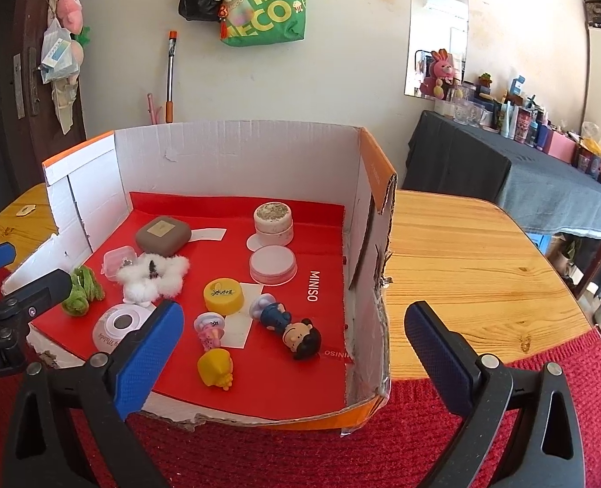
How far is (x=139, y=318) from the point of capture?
0.459ft

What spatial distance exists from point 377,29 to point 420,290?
1.13 m

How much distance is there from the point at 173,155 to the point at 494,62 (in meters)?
1.39

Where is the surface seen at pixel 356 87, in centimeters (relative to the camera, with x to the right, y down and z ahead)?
(24.7, -66.4, 99.8)

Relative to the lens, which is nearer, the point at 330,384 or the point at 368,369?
the point at 368,369

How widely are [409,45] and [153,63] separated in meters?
1.19

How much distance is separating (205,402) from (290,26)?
1.12 meters

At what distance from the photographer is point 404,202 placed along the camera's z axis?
35.1 cm

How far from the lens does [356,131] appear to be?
22.0 cm

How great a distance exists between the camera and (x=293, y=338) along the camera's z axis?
0.15 m

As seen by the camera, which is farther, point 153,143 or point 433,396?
point 153,143

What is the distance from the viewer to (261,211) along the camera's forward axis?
0.795 feet

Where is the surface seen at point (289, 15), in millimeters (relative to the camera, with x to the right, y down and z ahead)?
(-36, -855, 745)

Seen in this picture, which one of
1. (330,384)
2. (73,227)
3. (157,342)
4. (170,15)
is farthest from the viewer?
(170,15)

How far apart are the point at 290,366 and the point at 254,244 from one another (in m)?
0.13

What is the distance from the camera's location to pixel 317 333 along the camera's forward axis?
149mm

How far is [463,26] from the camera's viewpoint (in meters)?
0.73

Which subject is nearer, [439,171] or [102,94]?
[439,171]

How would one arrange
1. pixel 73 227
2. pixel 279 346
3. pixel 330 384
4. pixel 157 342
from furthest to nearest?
pixel 73 227 > pixel 279 346 > pixel 330 384 > pixel 157 342

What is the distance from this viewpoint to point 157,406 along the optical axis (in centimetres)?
11.5

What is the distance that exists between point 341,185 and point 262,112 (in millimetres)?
1025

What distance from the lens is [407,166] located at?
1158mm

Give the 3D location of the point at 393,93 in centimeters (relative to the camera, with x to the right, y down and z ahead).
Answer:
(41.4, -64.6, 99.0)
